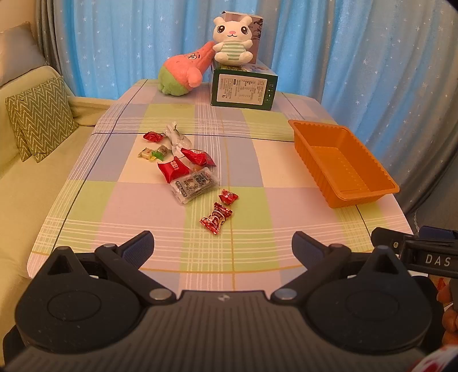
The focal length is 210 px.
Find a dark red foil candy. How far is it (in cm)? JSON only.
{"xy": [197, 156], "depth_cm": 42.4}
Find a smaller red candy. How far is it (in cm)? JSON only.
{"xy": [151, 136], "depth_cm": 48.1}
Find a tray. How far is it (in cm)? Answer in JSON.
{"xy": [347, 173], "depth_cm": 49.6}
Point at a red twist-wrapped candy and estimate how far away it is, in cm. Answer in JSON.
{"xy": [174, 169], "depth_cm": 39.6}
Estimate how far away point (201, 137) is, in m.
0.525
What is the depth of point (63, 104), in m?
0.930
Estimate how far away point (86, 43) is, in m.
0.901
